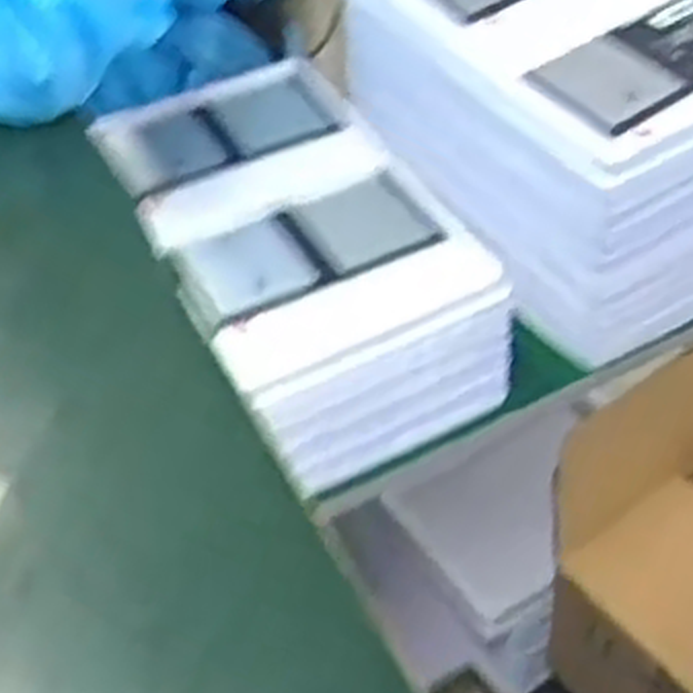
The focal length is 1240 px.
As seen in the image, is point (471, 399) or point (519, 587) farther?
point (519, 587)

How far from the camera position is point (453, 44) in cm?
88.9

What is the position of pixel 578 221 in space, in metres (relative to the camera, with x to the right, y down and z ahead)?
(0.159, -0.086, 0.845)

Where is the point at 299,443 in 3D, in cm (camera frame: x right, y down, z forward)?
(-3.1, 6.3, 84.9)

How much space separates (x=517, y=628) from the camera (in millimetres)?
1133

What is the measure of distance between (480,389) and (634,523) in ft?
0.750

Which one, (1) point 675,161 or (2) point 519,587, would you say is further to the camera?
(2) point 519,587

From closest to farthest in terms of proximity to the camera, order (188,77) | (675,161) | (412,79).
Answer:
(675,161), (412,79), (188,77)

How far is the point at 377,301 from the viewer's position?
83.3 cm

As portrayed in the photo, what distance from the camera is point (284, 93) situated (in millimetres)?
995

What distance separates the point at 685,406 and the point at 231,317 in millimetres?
488

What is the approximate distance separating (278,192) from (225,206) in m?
0.043

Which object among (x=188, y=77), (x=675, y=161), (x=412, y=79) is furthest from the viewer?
(x=188, y=77)

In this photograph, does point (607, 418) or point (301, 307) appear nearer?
point (301, 307)

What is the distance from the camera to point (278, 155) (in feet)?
3.139

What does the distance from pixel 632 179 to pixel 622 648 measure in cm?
37.4

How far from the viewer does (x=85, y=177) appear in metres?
0.760

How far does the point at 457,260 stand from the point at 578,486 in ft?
1.164

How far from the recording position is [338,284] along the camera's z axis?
2.720ft

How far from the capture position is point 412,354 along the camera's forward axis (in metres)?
0.845

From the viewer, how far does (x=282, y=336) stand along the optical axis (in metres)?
0.831

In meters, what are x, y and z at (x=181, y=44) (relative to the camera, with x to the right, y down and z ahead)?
(-0.148, -0.269, 1.090)

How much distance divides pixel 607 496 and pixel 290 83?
17.88 inches
